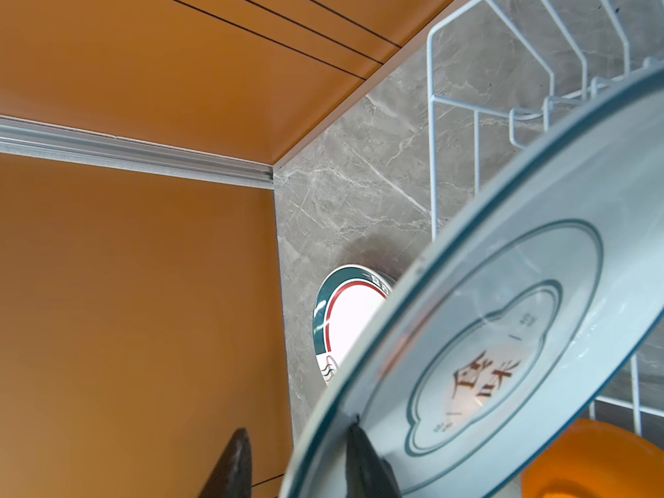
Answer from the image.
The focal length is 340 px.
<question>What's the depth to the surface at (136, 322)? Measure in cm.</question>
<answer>around 58.4 centimeters</answer>
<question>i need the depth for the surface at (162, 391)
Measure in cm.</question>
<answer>around 59.0 centimeters</answer>
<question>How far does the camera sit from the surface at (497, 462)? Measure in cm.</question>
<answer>around 16.9 centimeters</answer>
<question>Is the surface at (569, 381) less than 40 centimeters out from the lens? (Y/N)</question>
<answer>Y</answer>
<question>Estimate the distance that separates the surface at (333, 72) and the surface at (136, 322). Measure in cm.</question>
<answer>around 53.0 centimeters</answer>
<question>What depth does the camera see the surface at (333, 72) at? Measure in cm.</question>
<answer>around 53.2 centimeters</answer>
